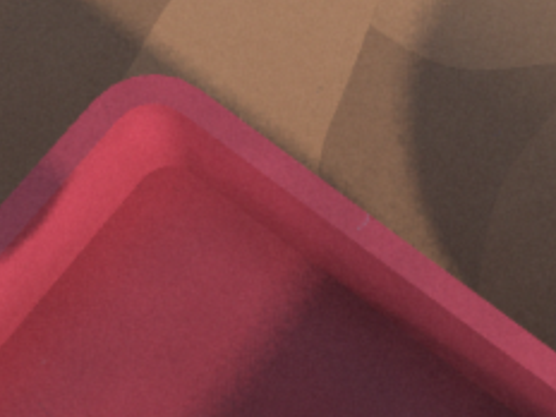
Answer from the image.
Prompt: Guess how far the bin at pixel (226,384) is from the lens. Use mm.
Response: Looks like 228 mm.

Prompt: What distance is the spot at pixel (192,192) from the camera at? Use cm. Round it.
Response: It's roughly 24 cm from the lens.

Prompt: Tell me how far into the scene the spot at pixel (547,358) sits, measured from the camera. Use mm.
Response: That's 182 mm.

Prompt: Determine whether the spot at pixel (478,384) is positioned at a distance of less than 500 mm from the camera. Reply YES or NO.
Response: YES

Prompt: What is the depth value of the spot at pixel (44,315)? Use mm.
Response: The spot at pixel (44,315) sits about 230 mm away.

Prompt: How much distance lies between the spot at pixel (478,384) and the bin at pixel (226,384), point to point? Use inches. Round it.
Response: The distance is about 2 in.

